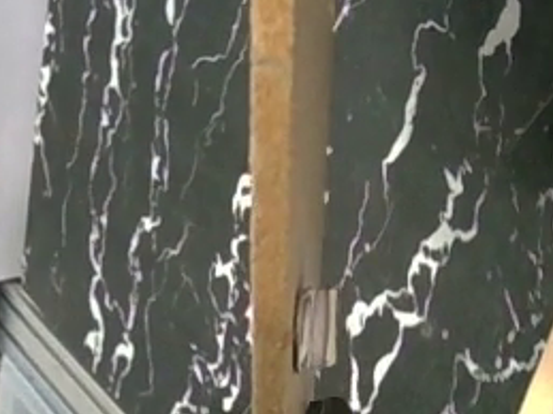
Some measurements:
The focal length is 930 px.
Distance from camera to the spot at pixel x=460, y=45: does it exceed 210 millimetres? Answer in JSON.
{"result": true}
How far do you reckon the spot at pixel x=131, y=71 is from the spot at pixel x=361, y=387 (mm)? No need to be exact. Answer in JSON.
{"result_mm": 262}
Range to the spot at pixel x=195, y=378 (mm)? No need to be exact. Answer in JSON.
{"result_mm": 586}
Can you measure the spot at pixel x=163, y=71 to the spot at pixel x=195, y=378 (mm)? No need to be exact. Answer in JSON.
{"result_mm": 191}
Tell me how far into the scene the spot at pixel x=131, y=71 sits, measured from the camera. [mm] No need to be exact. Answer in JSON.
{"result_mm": 606}
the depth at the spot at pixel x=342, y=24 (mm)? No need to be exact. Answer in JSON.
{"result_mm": 455}
